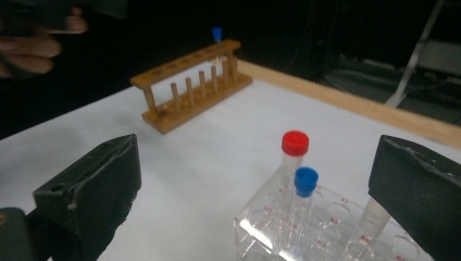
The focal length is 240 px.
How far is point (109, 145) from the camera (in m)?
0.076
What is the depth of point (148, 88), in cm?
38.9
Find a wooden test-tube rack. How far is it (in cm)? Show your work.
Location: (165, 116)
Edge pixels: (181, 57), (203, 110)
Apparent size = √((203 - 181)² + (110 - 57)²) = 57 px
True size ≈ 10.6 cm
Distance = focal length × true size / apparent size = 240 × 10.6 / 57 = 44.6 cm
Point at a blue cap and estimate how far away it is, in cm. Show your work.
Location: (306, 177)
Edge pixels: (306, 168), (306, 196)
Apparent size = 196 - 168 = 28 px
True size ≈ 2.1 cm
Distance = focal length × true size / apparent size = 240 × 2.1 / 28 = 18.0 cm
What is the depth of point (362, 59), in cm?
200.5
